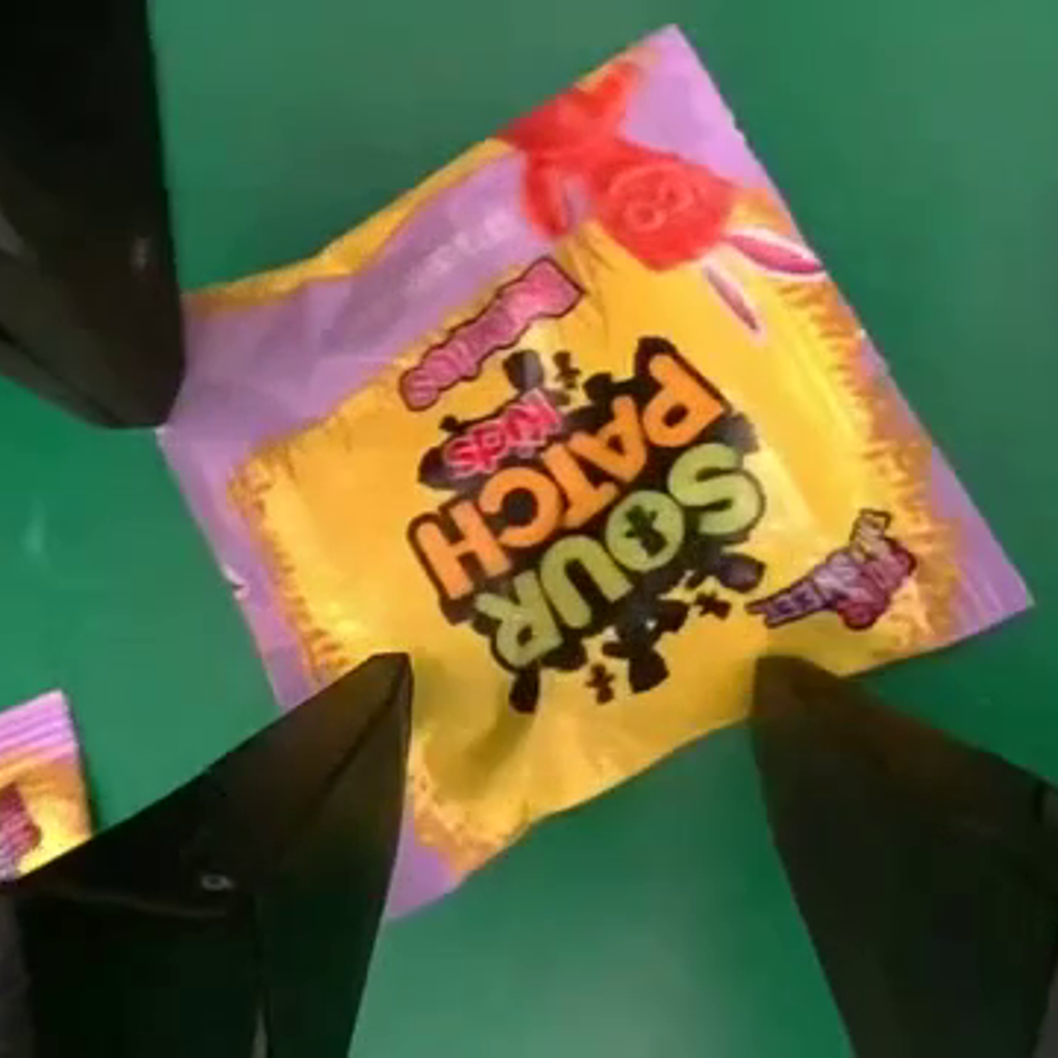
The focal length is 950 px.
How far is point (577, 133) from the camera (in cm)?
11.2
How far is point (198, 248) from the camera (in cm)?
13.7
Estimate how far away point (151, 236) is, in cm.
9.9
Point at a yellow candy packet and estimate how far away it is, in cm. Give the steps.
Position in the image: (551, 451)
Edge pixels: (260, 644), (850, 315)
Apparent span = √((850 - 260)² + (644 - 315)²) = 676 px
Real span ≈ 8.0 cm
Distance from the camera = focal length × real span / apparent span = 950 × 8.0 / 676 = 11.2 cm
